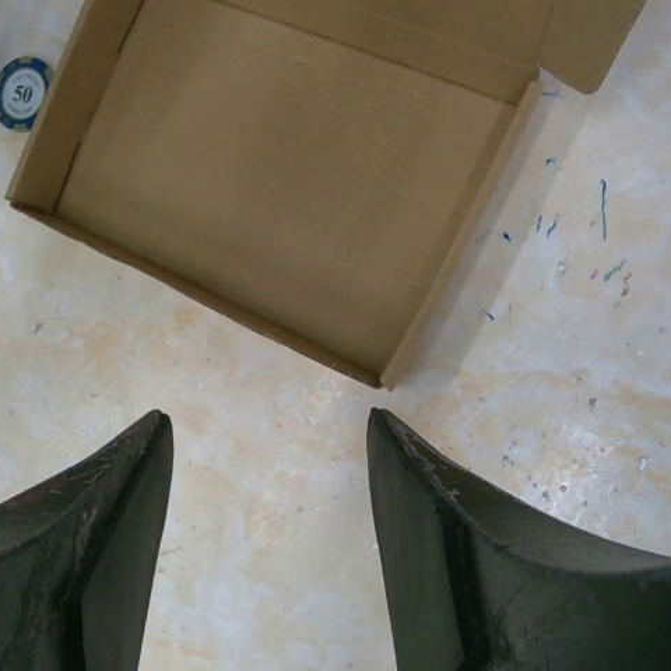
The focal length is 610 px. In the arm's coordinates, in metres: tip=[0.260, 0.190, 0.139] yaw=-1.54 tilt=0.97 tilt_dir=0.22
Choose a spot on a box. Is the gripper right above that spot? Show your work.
Box: at (274, 139)
Spot straight below the gripper: (348, 407)
Gap right in the picture ≈ -0.033 m
Gap up in the picture ≈ 0.124 m
Picture right, in the arm's axes = (cos(yaw), sin(yaw)) = (cos(-1.54), sin(-1.54)) = (0.031, -1.000)
Picture up, in the arm's axes = (-sin(yaw), cos(yaw)) = (1.000, 0.031)
Move = gap right × picture right + gap up × picture up = -0.033 × (0.031, -1.000) + 0.124 × (1.000, 0.031) = (0.123, 0.037) m
New position = tip + move = (0.260, 0.190) + (0.123, 0.037) = (0.383, 0.227) m
Length of the move = √(0.123² + 0.037²) = 0.128 m
Lined up (within 0.02 m)? 0.128 ≥ 0.02, so no
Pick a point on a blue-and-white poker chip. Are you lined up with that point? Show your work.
Blue-and-white poker chip: at (24, 80)
Spot straight below the gripper: (348, 407)
Gap right in the picture ≈ -0.171 m
Gap up in the picture ≈ 0.170 m
Picture right, in the arm's axes = (cos(yaw), sin(yaw)) = (cos(-1.54), sin(-1.54)) = (0.031, -1.000)
Picture up, in the arm's axes = (-sin(yaw), cos(yaw)) = (1.000, 0.031)
Move = gap right × picture right + gap up × picture up = -0.171 × (0.031, -1.000) + 0.170 × (1.000, 0.031) = (0.165, 0.176) m
New position = tip + move = (0.260, 0.190) + (0.165, 0.176) = (0.425, 0.366) m
Length of the move = √(0.165² + 0.176²) = 0.241 m
Lined up (within 0.02 m)? 0.241 ≥ 0.02, so no
